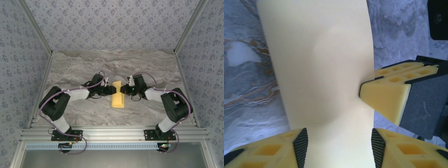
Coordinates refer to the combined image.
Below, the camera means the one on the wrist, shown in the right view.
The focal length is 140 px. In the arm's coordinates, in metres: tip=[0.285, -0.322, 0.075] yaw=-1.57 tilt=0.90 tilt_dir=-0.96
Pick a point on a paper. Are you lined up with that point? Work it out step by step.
Paper: pixel (322, 70)
Spot straight below the gripper: (310, 125)
Offset right in the picture ≈ 0.001 m
Offset up in the picture ≈ 0.046 m
Picture right, in the arm's axes = (cos(yaw), sin(yaw)) = (cos(-1.57), sin(-1.57)) = (0.001, -1.000)
Picture up, in the arm's axes = (-sin(yaw), cos(yaw)) = (1.000, 0.001)
Move = offset right × picture right + offset up × picture up = 0.001 × (0.001, -1.000) + 0.046 × (1.000, 0.001) = (0.046, -0.001) m
New position = tip + move = (0.285, -0.322) + (0.046, -0.001) = (0.331, -0.323) m
Length of the move = √(0.046² + (-0.001)²) = 0.046 m
Lined up (within 0.02 m)? 0.046 ≥ 0.02, so no
